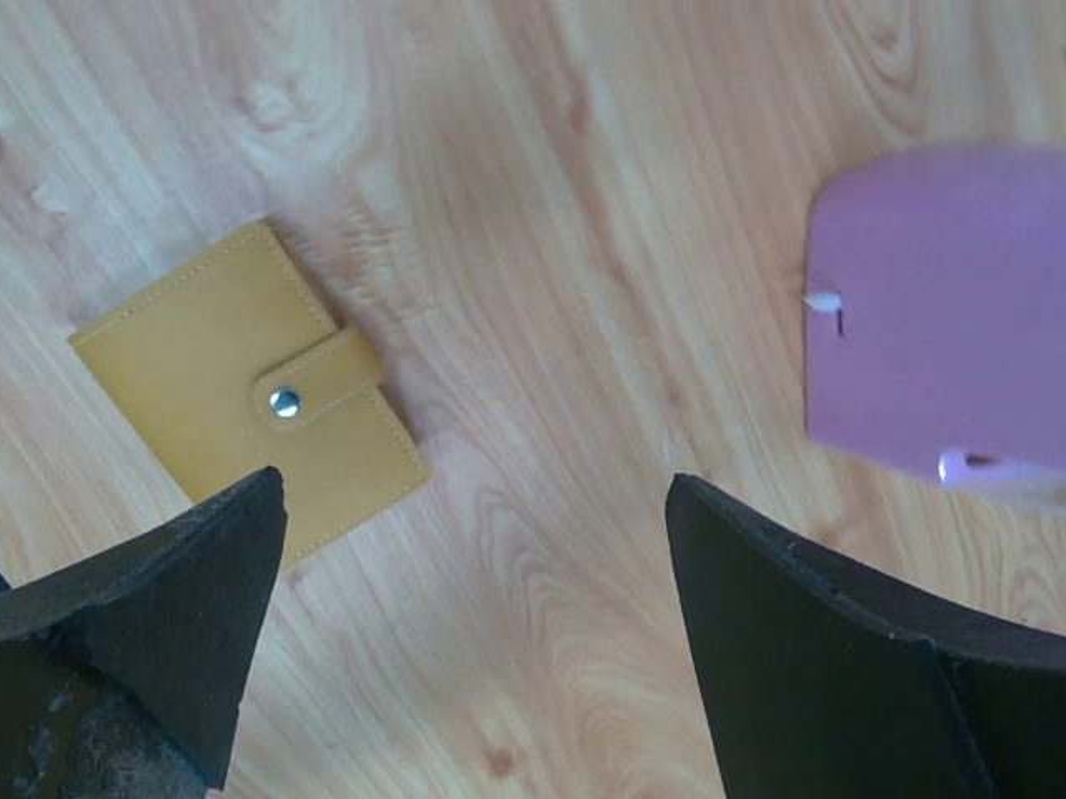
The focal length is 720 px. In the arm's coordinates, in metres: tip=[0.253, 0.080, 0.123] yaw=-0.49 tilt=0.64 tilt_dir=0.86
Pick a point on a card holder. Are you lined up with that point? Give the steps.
Card holder: pixel (225, 365)
Spot straight below the gripper: (422, 368)
Gap right in the picture ≈ -0.065 m
Gap up in the picture ≈ 0.006 m
Picture right, in the arm's axes = (cos(yaw), sin(yaw)) = (cos(-0.49), sin(-0.49)) = (0.882, -0.471)
Picture up, in the arm's axes = (-sin(yaw), cos(yaw)) = (0.471, 0.882)
Move = gap right × picture right + gap up × picture up = -0.065 × (0.882, -0.471) + 0.006 × (0.471, 0.882) = (-0.055, 0.036) m
Goal = tip + move = (0.253, 0.080) + (-0.055, 0.036) = (0.198, 0.116) m
Distance to move = √((-0.055)² + 0.036²) = 0.066 m
Lined up (within 0.02 m)? 0.066 ≥ 0.02, so no
